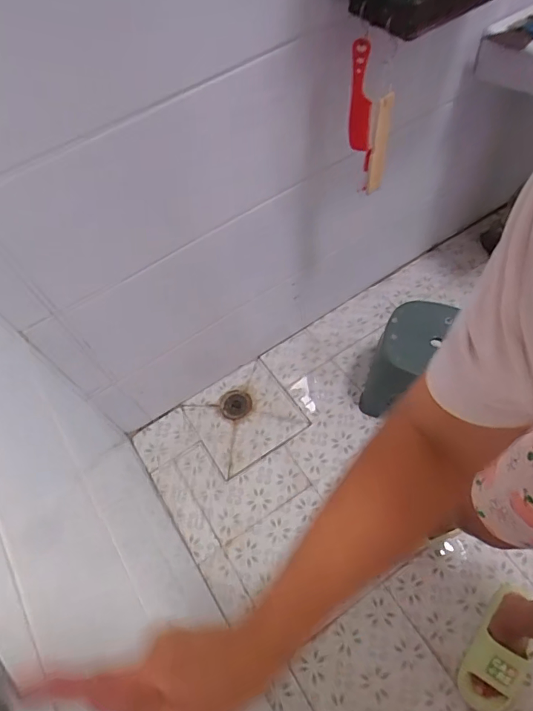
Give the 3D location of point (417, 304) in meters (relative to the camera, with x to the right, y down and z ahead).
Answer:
(0.422, -0.142, 1.257)

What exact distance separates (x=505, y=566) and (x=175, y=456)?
3.222 ft

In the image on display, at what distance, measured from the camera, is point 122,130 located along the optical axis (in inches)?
29.53

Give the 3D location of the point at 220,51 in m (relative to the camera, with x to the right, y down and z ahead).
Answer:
(-0.080, -0.525, 0.777)

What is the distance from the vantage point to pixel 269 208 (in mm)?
1106

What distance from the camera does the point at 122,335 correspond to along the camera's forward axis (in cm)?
113.0

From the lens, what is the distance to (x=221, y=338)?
1406mm

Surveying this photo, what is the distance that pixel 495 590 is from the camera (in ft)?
3.823

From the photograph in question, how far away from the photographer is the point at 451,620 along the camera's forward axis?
1.156 metres

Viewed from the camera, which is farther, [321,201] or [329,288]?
[329,288]

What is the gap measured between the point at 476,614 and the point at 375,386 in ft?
2.135

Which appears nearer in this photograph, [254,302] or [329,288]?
[254,302]

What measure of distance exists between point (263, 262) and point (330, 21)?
56.8cm

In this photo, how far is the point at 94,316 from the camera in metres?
1.028

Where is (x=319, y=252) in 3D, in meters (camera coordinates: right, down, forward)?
(0.165, -0.319, 1.396)

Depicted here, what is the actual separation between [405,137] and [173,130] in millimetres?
713

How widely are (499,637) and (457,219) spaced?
140.0 centimetres

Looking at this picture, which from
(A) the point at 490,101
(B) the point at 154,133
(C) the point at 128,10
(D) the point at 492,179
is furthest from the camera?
(D) the point at 492,179

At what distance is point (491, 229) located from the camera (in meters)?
1.812

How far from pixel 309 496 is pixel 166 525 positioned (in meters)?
0.415

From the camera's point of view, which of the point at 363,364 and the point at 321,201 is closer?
the point at 321,201

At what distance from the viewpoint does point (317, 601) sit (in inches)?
13.27

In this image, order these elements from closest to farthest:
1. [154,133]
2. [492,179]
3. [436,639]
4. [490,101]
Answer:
[154,133]
[436,639]
[490,101]
[492,179]
